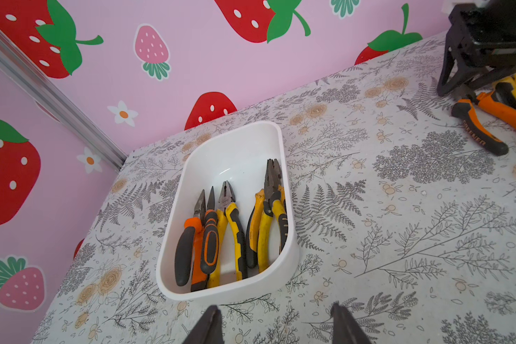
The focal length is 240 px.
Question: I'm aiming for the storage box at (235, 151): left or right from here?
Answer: Left.

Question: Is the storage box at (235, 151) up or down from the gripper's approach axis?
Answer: Down.

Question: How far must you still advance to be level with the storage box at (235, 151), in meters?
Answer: 0.311 m.

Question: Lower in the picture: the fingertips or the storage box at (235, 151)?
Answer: The fingertips.

